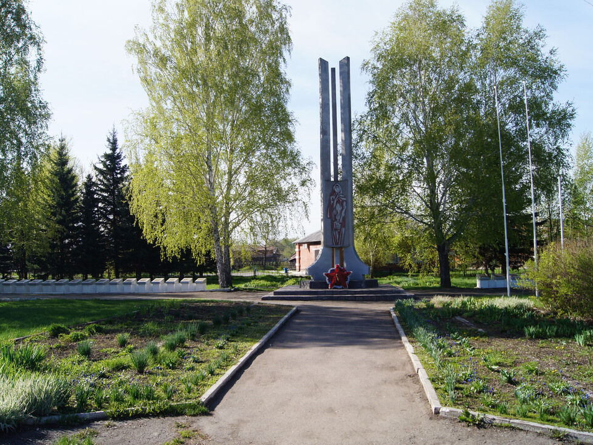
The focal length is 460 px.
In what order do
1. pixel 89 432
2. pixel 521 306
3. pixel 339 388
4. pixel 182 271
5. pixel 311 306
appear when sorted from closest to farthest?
pixel 89 432 < pixel 339 388 < pixel 521 306 < pixel 311 306 < pixel 182 271

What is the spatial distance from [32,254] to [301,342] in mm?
27411

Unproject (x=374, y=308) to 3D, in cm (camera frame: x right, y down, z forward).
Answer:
(259, 285, 1533)

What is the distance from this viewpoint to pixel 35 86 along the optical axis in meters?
21.0

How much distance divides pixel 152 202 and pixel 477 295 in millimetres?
15552

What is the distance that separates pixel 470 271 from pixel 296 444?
47606 mm

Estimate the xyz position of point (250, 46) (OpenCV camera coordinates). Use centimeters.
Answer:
(-239, -919, 2420)

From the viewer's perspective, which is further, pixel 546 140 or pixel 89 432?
pixel 546 140

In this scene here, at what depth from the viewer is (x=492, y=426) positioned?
471 cm

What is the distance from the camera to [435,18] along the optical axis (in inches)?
943

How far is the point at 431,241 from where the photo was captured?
2402cm

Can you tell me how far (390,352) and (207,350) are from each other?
10.8 feet

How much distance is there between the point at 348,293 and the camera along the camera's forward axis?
18.5m

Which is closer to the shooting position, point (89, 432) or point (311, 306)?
point (89, 432)

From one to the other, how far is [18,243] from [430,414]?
30.7m

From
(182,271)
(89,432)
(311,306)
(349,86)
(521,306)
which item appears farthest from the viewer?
(182,271)

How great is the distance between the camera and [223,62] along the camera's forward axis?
2336cm

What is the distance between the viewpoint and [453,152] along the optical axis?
2275 centimetres

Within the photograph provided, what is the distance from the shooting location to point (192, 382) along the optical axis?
19.7 ft

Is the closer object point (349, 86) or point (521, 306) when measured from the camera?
point (521, 306)

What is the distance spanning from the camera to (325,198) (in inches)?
821

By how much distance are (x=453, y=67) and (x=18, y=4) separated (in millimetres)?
20387

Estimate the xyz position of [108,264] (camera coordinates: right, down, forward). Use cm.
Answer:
(-1431, 316, 3515)
